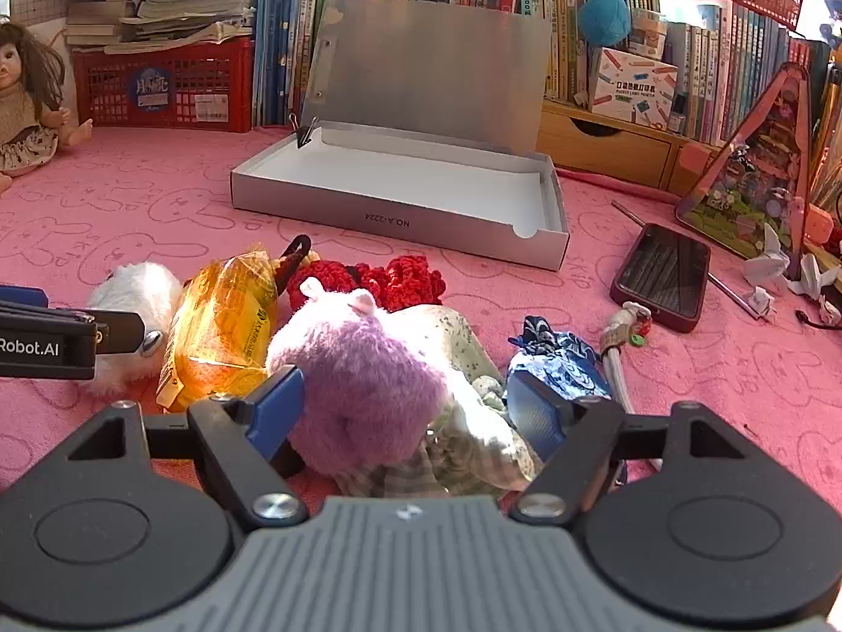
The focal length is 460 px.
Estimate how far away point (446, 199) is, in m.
0.461
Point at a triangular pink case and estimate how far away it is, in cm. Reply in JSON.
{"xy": [756, 181], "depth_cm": 42.3}
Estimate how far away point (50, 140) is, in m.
0.488
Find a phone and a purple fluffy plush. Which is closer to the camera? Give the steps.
Phone: pixel (664, 272), depth ≈ 36.1 cm
Purple fluffy plush: pixel (376, 390), depth ≈ 15.7 cm
Comparison: 15.7 < 36.1
Answer: purple fluffy plush
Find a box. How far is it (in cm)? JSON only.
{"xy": [634, 87], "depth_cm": 54.6}
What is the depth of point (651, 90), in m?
0.540
